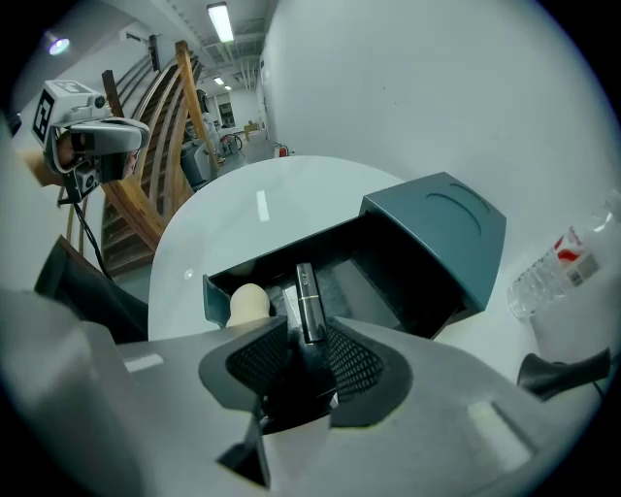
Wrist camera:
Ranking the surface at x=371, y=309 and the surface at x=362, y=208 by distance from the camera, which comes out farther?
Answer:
Probably the surface at x=362, y=208.
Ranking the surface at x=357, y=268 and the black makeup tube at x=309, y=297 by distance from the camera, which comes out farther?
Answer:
Probably the surface at x=357, y=268.
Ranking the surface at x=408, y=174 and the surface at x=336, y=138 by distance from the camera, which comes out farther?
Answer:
Probably the surface at x=336, y=138.
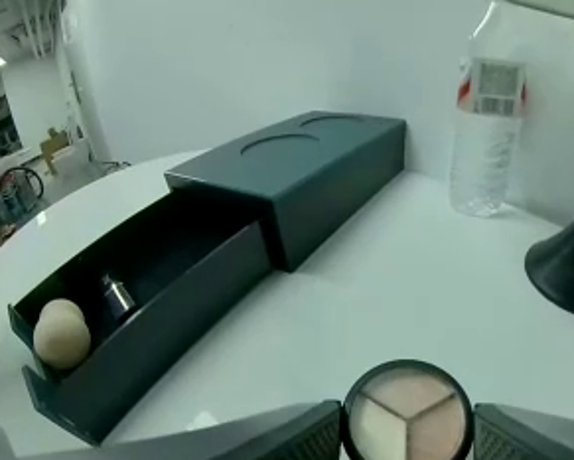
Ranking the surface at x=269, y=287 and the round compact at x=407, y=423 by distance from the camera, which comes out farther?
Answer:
Probably the surface at x=269, y=287.
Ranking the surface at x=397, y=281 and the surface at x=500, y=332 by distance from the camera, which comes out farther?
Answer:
Probably the surface at x=397, y=281.
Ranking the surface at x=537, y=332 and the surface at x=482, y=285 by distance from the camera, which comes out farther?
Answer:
Probably the surface at x=482, y=285.
